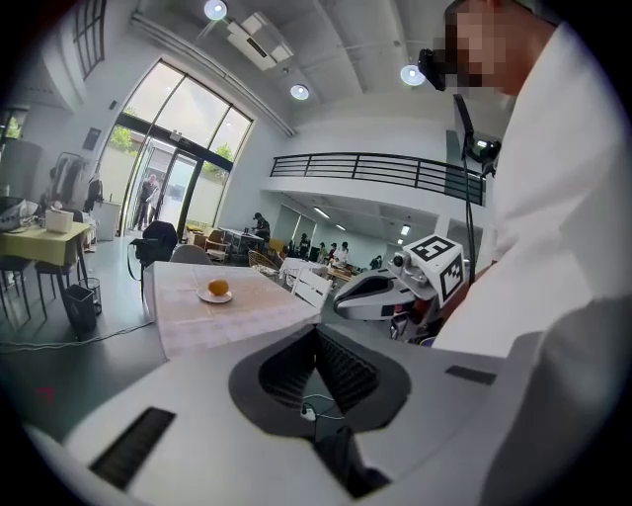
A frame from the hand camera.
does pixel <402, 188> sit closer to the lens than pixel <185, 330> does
no
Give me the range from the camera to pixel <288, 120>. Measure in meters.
4.61
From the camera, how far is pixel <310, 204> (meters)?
5.76
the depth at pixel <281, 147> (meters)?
4.86
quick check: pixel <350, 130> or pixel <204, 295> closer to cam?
pixel <204, 295>
